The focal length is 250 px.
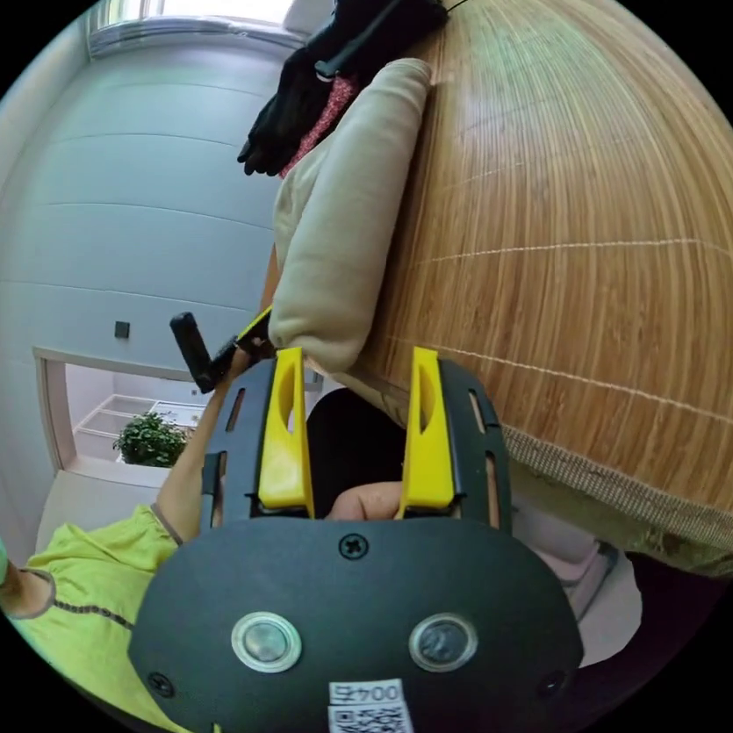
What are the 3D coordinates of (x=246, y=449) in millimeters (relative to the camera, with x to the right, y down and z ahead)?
(-38, 26, 70)

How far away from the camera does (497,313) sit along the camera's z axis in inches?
4.77

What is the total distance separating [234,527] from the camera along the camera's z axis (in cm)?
4.6

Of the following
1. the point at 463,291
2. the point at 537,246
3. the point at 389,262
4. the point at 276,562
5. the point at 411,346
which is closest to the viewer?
the point at 276,562

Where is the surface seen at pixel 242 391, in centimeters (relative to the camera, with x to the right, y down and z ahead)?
(-4.9, 1.0, 9.0)

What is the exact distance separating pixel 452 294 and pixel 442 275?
0.018 m

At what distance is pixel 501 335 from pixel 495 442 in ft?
0.219

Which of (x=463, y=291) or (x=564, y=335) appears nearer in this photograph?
(x=564, y=335)

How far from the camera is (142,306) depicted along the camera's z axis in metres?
0.939

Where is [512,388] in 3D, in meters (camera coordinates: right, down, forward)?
(0.073, 0.011, 0.110)

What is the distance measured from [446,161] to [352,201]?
0.091 m

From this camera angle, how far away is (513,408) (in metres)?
0.108

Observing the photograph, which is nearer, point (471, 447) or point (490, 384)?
point (471, 447)

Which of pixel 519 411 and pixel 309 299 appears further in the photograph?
pixel 309 299

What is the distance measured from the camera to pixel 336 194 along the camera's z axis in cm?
16.1

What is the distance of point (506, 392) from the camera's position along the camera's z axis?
11.3 centimetres

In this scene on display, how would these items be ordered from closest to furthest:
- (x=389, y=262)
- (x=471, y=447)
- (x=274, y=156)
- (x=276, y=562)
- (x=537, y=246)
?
(x=276, y=562), (x=471, y=447), (x=537, y=246), (x=389, y=262), (x=274, y=156)

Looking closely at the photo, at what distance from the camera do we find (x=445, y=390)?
0.295 feet

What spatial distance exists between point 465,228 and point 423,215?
0.053m

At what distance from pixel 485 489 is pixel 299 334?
0.561 ft

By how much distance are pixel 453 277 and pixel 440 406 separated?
10.2cm

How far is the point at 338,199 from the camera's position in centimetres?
16.2

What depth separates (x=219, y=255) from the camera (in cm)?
111.0
